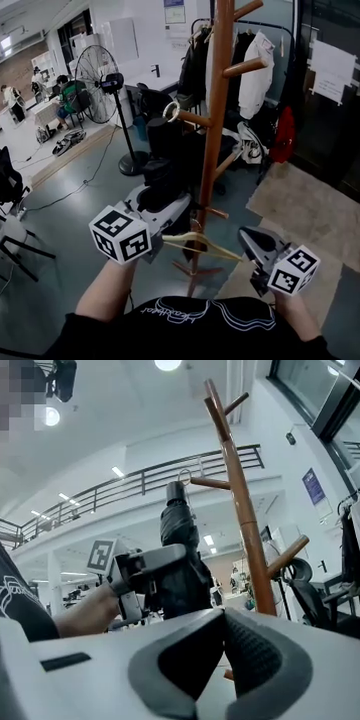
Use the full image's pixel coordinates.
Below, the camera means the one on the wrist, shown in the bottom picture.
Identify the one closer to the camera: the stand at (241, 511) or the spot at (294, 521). stand at (241, 511)
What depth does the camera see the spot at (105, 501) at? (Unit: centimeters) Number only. 339.3
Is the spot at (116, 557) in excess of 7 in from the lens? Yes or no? yes
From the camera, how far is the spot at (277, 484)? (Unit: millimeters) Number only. 2199
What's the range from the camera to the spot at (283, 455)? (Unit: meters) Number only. 1.856
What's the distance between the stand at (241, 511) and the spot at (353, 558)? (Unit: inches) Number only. 54.8
